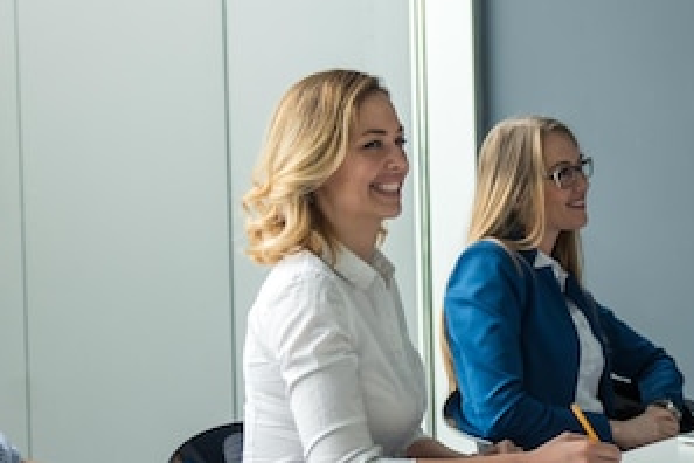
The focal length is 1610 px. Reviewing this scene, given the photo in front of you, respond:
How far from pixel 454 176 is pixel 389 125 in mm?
2400

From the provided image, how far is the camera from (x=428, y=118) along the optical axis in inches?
199

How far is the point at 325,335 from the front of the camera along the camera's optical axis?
242cm

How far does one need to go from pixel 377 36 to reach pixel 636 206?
95cm

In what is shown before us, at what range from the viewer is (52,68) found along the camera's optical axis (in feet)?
14.1

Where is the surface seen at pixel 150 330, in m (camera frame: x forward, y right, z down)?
(4.55, -0.55, 0.28)

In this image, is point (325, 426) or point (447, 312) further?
point (447, 312)

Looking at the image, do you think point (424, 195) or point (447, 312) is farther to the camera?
point (424, 195)

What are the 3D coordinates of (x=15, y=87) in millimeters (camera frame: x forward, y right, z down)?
(4210, -868, -376)

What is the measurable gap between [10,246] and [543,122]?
5.13 ft

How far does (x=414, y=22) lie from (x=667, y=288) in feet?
3.77

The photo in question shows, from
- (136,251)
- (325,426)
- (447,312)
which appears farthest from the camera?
(136,251)

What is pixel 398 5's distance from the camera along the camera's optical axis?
197 inches

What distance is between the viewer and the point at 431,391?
16.9 feet

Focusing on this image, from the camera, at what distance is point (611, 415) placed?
3.56 meters

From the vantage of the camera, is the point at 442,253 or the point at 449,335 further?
the point at 442,253

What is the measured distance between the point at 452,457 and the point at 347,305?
11.6 inches

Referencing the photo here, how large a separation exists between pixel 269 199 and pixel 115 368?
1.96 meters

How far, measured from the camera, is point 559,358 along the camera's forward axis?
3.31 metres

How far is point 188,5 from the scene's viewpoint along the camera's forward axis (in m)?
4.55

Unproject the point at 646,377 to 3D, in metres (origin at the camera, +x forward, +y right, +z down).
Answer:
(3.69, 0.69, 0.34)

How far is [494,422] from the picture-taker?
3090 millimetres

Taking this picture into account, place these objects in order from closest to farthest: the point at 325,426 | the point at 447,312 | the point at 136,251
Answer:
the point at 325,426
the point at 447,312
the point at 136,251
